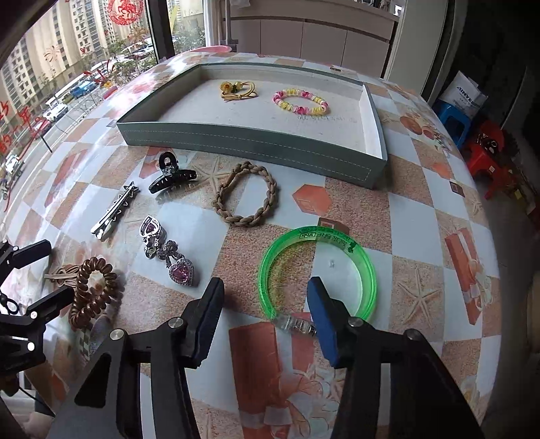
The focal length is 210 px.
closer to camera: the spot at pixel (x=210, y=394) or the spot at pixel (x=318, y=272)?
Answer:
the spot at pixel (x=210, y=394)
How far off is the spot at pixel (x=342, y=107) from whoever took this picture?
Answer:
24 centimetres
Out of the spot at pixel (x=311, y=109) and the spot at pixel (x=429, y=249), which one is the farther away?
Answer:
the spot at pixel (x=311, y=109)
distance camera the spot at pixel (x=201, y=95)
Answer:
26 centimetres
